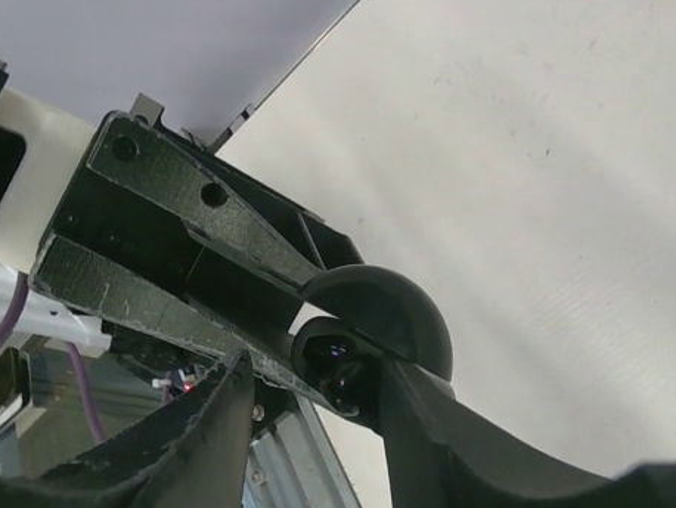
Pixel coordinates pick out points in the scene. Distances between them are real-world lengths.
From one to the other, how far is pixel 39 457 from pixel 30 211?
2.275ft

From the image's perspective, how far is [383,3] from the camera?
595 mm

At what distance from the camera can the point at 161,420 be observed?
0.305 feet

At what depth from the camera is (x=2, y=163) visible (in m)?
0.19

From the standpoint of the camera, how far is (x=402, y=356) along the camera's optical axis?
0.14 meters

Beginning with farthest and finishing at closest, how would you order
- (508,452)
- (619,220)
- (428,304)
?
(619,220)
(428,304)
(508,452)

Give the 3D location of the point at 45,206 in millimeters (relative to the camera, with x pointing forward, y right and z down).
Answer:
(202, -104, -17)

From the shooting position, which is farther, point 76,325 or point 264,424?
point 264,424

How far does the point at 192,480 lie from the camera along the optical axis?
0.07m

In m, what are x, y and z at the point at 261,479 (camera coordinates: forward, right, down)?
(0.487, -0.066, 0.196)

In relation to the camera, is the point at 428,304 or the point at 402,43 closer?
the point at 428,304

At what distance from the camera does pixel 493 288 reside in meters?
0.43

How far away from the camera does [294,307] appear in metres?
0.23

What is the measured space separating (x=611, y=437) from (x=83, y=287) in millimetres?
319

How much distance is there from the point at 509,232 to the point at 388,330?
12.49 inches

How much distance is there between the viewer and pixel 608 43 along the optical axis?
44.2 centimetres

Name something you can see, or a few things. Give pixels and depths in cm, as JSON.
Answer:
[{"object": "case", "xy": [357, 362], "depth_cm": 14.9}]

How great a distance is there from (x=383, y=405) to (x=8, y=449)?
0.80m
